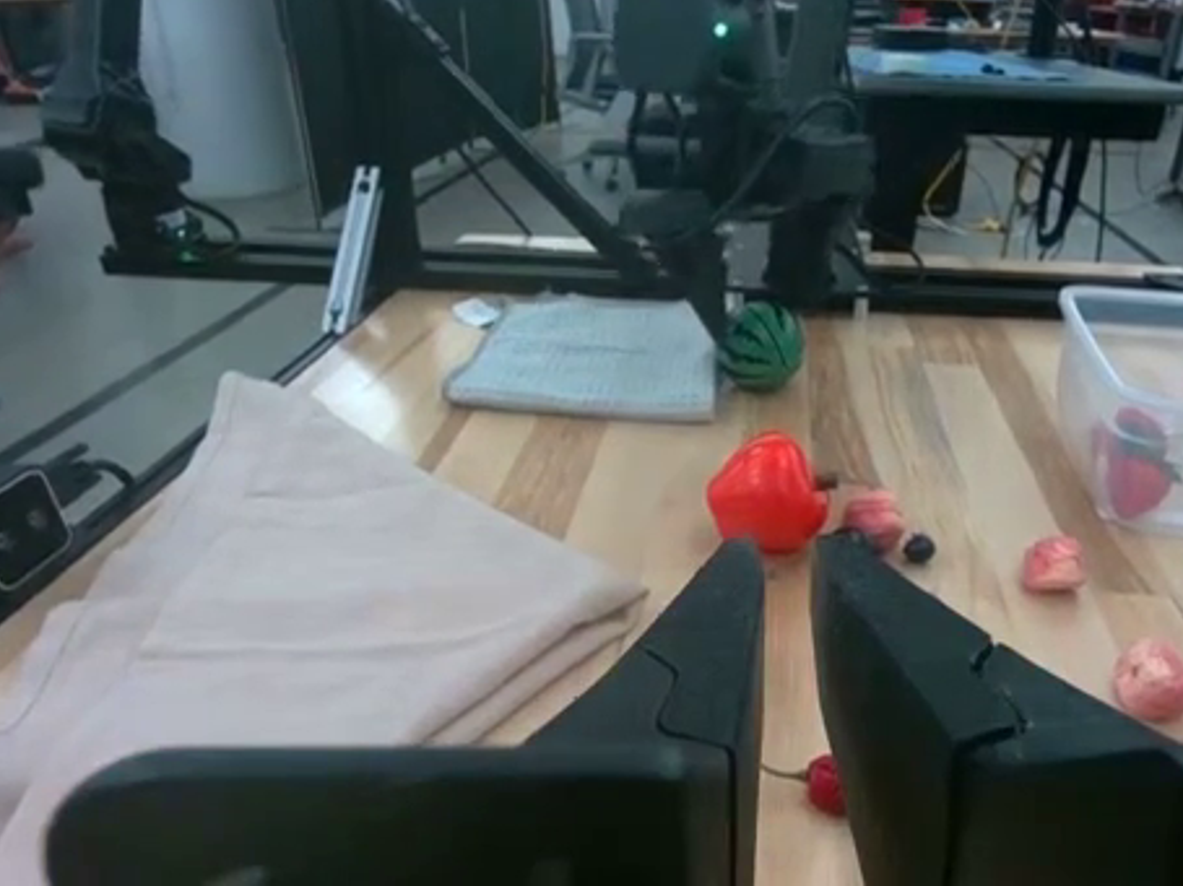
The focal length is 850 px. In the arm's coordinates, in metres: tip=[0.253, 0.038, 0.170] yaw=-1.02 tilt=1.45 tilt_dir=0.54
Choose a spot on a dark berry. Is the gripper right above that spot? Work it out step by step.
Dark berry: pixel (919, 546)
Spot straight below the gripper: below the image
Gap right in the image ≈ 0.107 m
Gap up in the image ≈ 0.253 m
Image right, in the arm's axes = (cos(yaw), sin(yaw)) = (cos(-1.02), sin(-1.02)) = (0.523, -0.852)
Image up, in the arm's axes = (-sin(yaw), cos(yaw)) = (0.852, 0.523)
Move = gap right × image right + gap up × image up = 0.107 × (0.523, -0.852) + 0.253 × (0.852, 0.523) = (0.272, 0.041) m
Goal = tip + move = (0.253, 0.038) + (0.272, 0.041) = (0.525, 0.079) m
Distance to move = √(0.272² + 0.041²) = 0.275 m
Lined up (within 0.02 m)? 0.275 ≥ 0.02, so no
